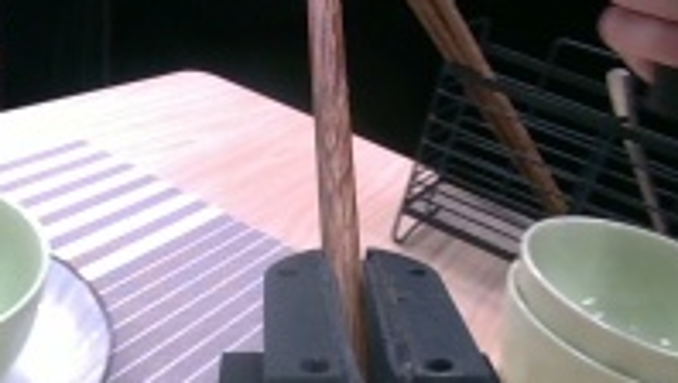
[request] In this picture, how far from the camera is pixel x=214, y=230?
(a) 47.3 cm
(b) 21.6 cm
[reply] (a)
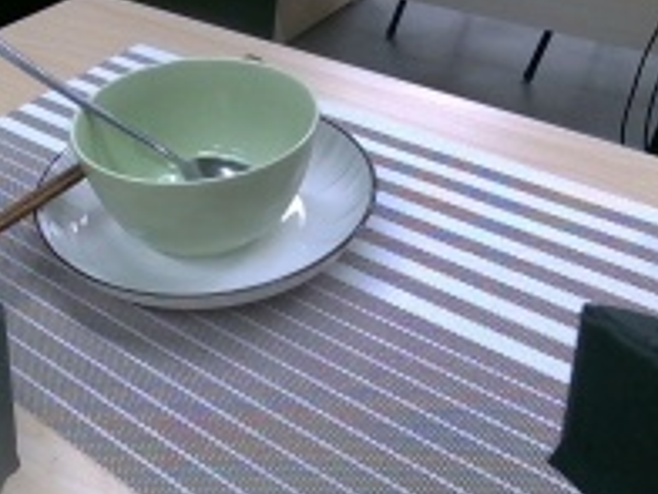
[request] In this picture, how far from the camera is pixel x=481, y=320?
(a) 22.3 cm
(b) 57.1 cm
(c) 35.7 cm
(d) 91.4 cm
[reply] (c)
